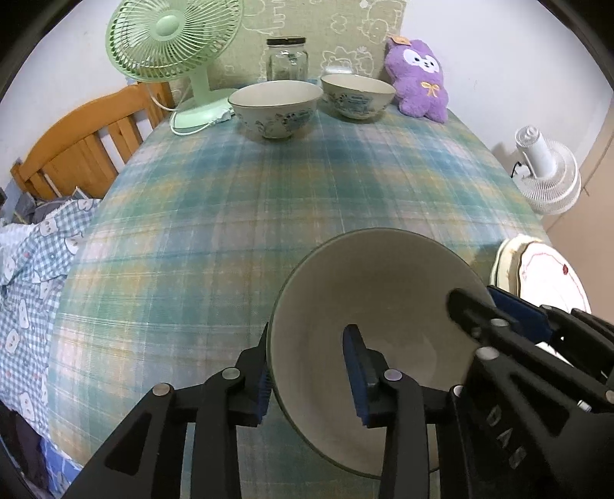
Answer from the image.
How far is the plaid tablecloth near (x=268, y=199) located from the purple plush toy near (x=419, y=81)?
Straight line: 40.7 centimeters.
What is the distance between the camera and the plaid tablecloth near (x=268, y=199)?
About 23.3 centimeters from the camera.
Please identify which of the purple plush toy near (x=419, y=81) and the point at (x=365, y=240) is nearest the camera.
The point at (x=365, y=240) sits closer.
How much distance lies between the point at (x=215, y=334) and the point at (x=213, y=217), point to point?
Close to 11.9 centimeters.
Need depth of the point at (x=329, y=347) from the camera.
Around 12.2 centimeters.
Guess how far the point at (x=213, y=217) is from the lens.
I'd say 22.0 centimeters.
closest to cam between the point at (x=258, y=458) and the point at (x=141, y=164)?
Looks like the point at (x=258, y=458).
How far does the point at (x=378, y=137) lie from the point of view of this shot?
31.0 centimeters from the camera.
